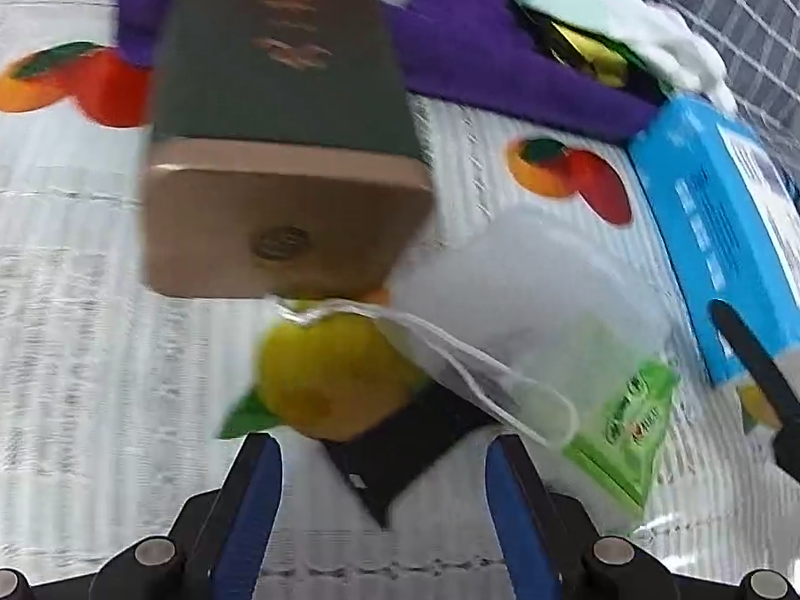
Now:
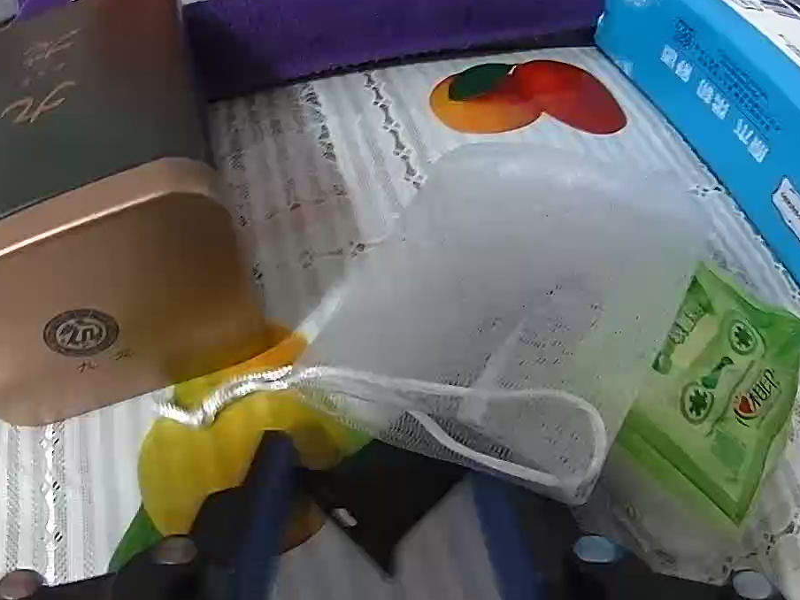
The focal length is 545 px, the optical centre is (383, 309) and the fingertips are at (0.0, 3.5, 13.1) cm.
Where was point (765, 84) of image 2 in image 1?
[741, 238]
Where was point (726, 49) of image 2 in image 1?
[724, 201]
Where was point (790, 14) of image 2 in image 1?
[780, 192]
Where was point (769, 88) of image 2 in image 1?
[742, 242]
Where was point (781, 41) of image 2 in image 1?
[765, 213]
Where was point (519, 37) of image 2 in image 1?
[579, 127]
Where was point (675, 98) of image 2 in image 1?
[672, 219]
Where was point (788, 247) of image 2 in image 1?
[713, 352]
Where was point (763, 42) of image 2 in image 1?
[752, 209]
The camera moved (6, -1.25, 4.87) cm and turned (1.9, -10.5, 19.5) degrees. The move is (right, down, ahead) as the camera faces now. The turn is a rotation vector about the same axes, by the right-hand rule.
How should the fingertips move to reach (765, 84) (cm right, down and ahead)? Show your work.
Match in image 1: (741, 238)
Lens distortion: too large to triangulate
Depth ≈ 13.9 cm
Right of the camera ≈ 12.9 cm
Down from the camera ≈ -7.6 cm
From the fingertips = (right, down, depth) − fingertips = (12.9, -7.6, 13.9) − (0.0, 3.5, 13.1) = (12.9, -11.1, 0.8) cm
Between the fingers? no
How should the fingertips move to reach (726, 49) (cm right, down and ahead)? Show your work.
Match in image 1: (724, 201)
Lens distortion: too large to triangulate
Depth ≈ 15.0 cm
Right of the camera ≈ 12.2 cm
Down from the camera ≈ -9.3 cm
From the fingertips = (right, down, depth) − fingertips = (12.2, -9.3, 15.0) − (0.0, 3.5, 13.1) = (12.2, -12.8, 1.9) cm
Between the fingers? no
